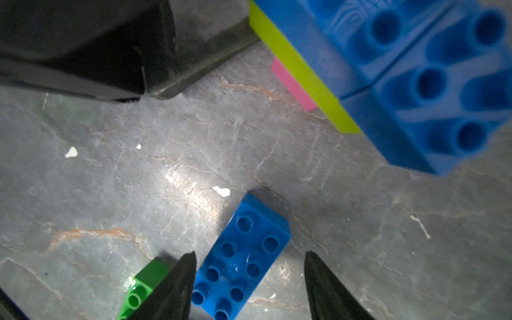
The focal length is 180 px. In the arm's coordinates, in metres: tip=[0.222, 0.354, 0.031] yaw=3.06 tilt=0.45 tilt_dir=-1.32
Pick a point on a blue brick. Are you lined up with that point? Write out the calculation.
Blue brick: at (253, 239)
Where the gripper would land: (252, 262)
Offset right in the image ≈ 0.000 m
Offset up in the image ≈ 0.011 m
Image right, in the arm's axes = (cos(yaw), sin(yaw)) = (cos(3.06), sin(3.06)) = (-0.997, 0.082)
Image up, in the arm's axes = (-sin(yaw), cos(yaw)) = (-0.082, -0.997)
Move = offset right × image right + offset up × image up = 0.000 × (-0.997, 0.082) + 0.011 × (-0.082, -0.997) = (-0.001, -0.011) m
New position = tip + move = (0.222, 0.354) + (-0.001, -0.011) = (0.221, 0.343) m
Distance to move = √((-0.001)² + (-0.011)²) = 0.011 m
Lined up (within 0.02 m)? 0.011 < 0.02, so yes
